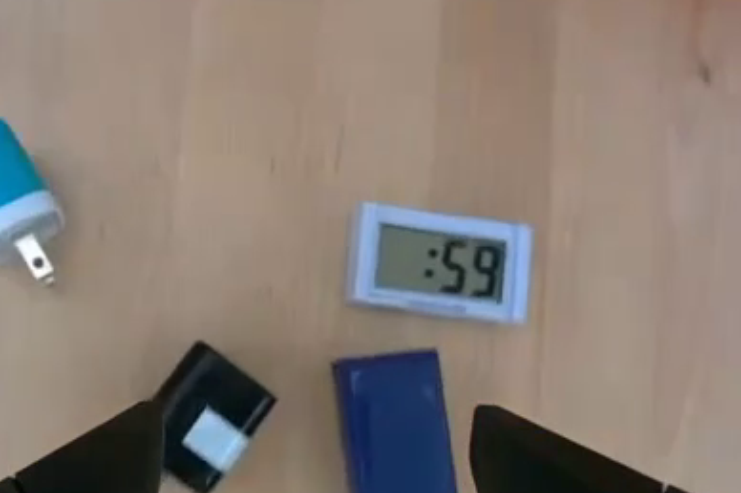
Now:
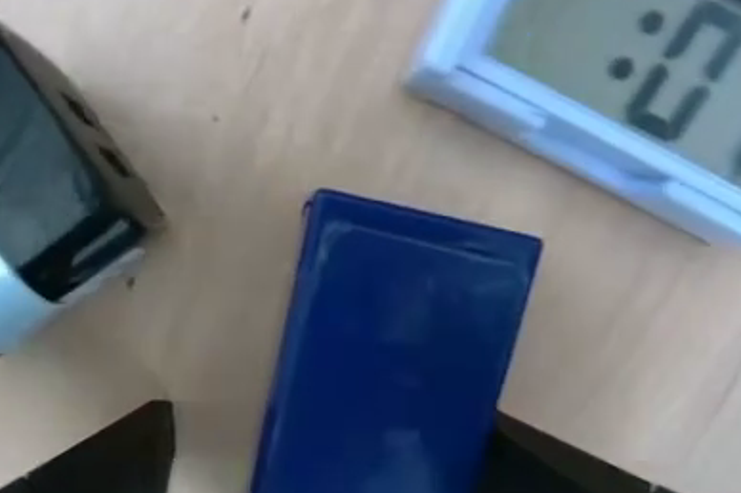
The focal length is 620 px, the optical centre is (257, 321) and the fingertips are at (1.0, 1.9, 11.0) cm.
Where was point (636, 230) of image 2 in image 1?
[465, 330]
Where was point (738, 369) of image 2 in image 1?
[534, 376]
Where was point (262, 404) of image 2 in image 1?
[343, 463]
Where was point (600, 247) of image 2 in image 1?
[454, 341]
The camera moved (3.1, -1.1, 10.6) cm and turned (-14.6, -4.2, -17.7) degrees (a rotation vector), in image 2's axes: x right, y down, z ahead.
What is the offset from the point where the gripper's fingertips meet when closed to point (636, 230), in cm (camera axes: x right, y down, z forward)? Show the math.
Same point in image 1: (465, 330)
Lens distortion: small
Corrected for the turn = (465, 330) rotated by (14.6, 4.2, 17.7) degrees = (532, 244)
Disparity in x = 532 - 636 = -104 px
Pixels from centre = 532 - 257 = 275 px
Depth = (focal length × move right - pixels from centre × move ahead) / disparity = (620 × 3.1 - 275 × 10.6) / (-104) = (1922 - 2915) / (-104) = -993 / (-104) = 9.5 cm
Right of the camera = (x - centre x) × depth / focal length = (636 - 257) × 9.5 / 620 = 5.8 cm
Down from the camera = (y - centre y) × depth / focal length = (230 - 321) × 9.5 / 620 = -1.4 cm
Offset = (right, down, depth) - fingertips = (5.8, -1.4, 9.5) - (1.0, 1.9, 11.0) = (4.8, -3.3, -1.5) cm
If I closed now, would that point be between the fingertips? no
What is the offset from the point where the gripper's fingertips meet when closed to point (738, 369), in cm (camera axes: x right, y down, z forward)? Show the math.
Same point in image 1: (534, 376)
Lens distortion: small
Corrected for the turn = (534, 376) rotated by (14.6, 4.2, 17.7) degrees = (581, 310)
Disparity in x = 581 - 738 = -157 px
Pixels from centre = 581 - 257 = 324 px
Depth = (focal length × move right - pixels from centre × move ahead) / disparity = (620 × 3.1 - 324 × 10.6) / (-157) = (1922 - 3434.4) / (-157) = -1512.4 / (-157) = 9.6 cm
Right of the camera = (x - centre x) × depth / focal length = (738 - 257) × 9.6 / 620 = 7.4 cm
Down from the camera = (y - centre y) × depth / focal length = (369 - 321) × 9.6 / 620 = 0.7 cm
Offset = (right, down, depth) - fingertips = (7.4, 0.7, 9.6) - (1.0, 1.9, 11.0) = (6.4, -1.2, -1.4) cm
If I closed now, would that point be between the fingertips? no
